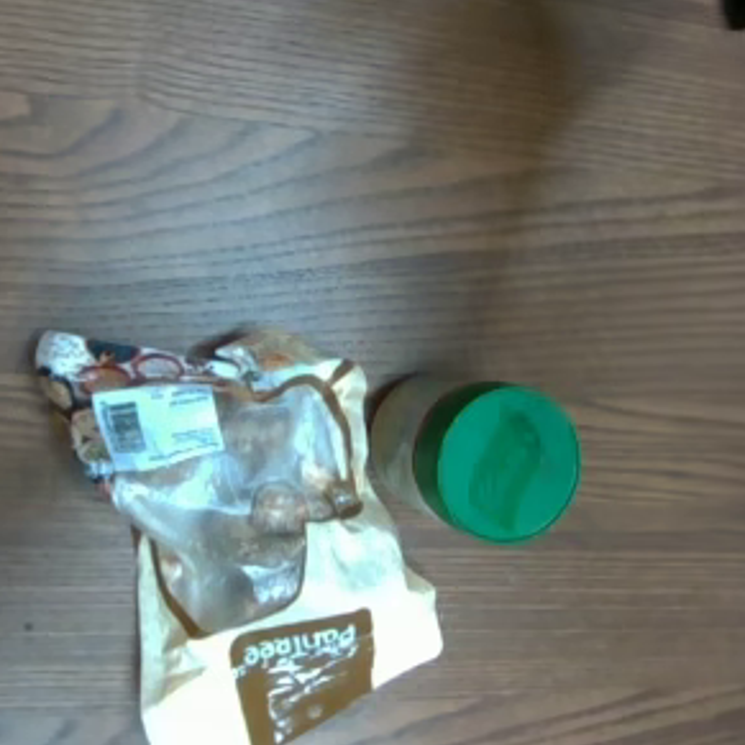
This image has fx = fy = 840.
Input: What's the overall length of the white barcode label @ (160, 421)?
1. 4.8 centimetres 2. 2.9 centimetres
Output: 1
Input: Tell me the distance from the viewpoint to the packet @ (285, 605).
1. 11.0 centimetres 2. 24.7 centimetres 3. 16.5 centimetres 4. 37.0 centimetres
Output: 4
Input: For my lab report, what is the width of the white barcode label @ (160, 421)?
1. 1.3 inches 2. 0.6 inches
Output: 1
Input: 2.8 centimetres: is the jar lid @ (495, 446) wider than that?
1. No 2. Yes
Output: 2
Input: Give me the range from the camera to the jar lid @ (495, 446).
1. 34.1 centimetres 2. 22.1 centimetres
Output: 1
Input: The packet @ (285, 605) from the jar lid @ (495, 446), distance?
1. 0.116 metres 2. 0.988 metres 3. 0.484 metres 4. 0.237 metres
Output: 1
